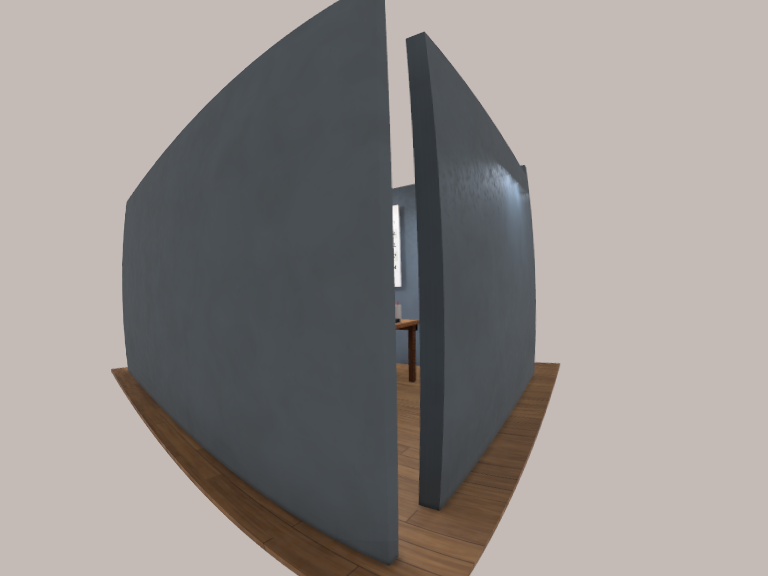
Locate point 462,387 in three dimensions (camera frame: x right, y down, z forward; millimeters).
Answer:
(390, 495, 1517)

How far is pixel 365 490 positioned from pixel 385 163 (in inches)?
45.18

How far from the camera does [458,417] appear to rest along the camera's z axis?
4.861 feet

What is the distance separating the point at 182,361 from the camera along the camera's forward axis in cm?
197.6

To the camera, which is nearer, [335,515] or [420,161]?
[335,515]

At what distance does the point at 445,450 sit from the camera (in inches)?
53.51

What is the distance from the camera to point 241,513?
1239 millimetres

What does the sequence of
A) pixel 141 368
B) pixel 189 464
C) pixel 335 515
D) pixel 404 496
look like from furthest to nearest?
pixel 141 368
pixel 189 464
pixel 404 496
pixel 335 515

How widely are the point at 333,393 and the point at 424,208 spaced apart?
85.7cm

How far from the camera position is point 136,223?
2.984m

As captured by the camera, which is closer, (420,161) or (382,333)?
(382,333)

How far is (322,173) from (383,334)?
618mm

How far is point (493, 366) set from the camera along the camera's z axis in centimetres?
199.4

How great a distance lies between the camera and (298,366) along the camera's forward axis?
1.192 meters

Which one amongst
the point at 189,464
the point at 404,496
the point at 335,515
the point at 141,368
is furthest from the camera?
the point at 141,368

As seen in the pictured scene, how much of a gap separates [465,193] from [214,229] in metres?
1.389

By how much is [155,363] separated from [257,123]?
2445 mm

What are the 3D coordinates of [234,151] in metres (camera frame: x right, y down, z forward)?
(-0.812, -0.741, 1.511)

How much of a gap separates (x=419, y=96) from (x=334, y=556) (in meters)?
2.130

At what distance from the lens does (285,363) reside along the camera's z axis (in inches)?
48.79

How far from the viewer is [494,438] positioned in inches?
82.61

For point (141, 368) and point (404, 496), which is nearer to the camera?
point (404, 496)

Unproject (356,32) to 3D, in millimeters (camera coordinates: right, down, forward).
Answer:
(-112, -1044, 1023)
